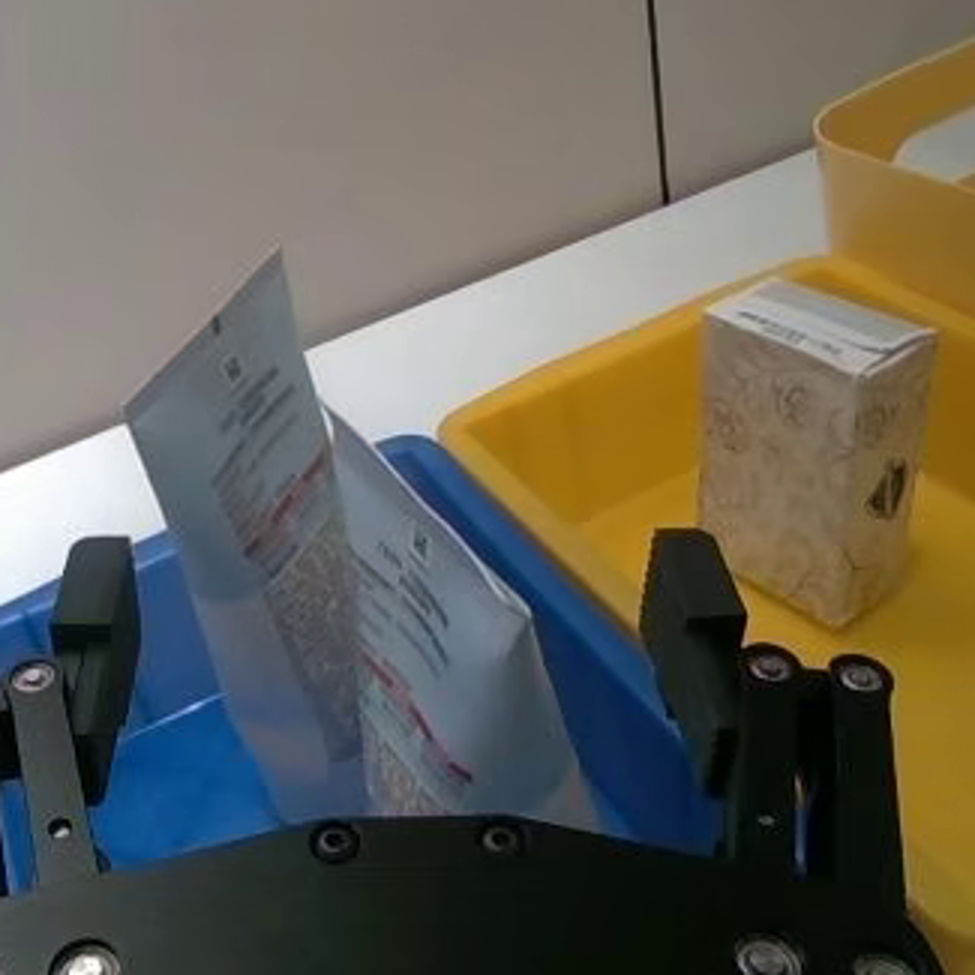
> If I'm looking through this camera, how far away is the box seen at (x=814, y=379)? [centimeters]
Close to 33.6 cm.
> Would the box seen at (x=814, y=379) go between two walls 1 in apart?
No.
